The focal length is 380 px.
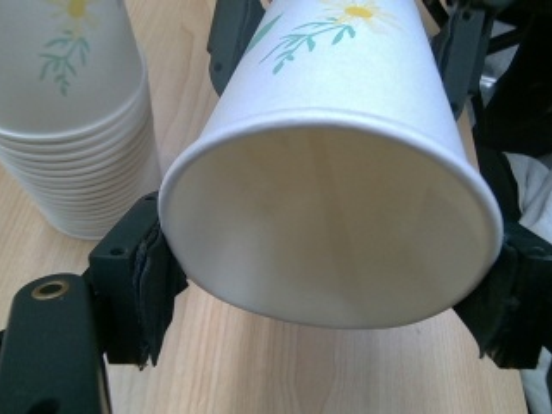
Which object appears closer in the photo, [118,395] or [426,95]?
[426,95]

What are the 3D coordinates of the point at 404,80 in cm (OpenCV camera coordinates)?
(2.4, -2.4, 7.0)

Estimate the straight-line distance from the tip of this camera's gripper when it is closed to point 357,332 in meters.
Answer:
0.134

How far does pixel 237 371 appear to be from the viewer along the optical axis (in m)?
0.196

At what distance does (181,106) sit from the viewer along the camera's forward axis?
0.893 feet

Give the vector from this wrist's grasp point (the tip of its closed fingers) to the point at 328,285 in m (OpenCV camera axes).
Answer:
(0.005, 0.016, -0.026)

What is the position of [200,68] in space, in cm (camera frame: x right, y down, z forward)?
(-5.9, -11.0, 29.4)

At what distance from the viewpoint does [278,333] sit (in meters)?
0.209

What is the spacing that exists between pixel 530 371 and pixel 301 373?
0.149 m

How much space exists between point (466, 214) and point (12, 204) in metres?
0.240

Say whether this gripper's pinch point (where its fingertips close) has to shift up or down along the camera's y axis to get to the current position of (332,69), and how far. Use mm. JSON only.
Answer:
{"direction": "up", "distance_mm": 27}

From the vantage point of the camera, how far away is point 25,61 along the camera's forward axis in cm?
11.2

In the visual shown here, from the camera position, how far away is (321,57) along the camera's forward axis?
2.78 inches

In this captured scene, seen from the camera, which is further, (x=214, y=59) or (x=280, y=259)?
(x=214, y=59)

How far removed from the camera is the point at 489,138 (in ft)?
1.244

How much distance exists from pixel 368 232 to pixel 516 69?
0.411 meters

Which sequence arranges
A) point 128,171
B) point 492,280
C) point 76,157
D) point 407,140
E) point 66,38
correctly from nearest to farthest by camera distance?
point 407,140, point 492,280, point 66,38, point 76,157, point 128,171

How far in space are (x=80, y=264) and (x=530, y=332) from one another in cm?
20.7

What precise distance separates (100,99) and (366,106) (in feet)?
0.365

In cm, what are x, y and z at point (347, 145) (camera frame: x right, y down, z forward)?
(1.2, -1.0, 6.2)

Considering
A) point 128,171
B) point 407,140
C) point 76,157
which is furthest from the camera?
point 128,171

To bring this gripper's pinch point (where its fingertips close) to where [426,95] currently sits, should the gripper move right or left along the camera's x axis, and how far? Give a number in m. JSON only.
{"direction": "right", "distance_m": 0.021}

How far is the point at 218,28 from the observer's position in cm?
12.3

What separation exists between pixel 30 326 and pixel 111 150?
0.111 meters

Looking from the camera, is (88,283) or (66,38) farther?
(66,38)

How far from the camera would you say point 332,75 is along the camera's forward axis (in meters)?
0.066

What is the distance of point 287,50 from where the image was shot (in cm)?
7.5
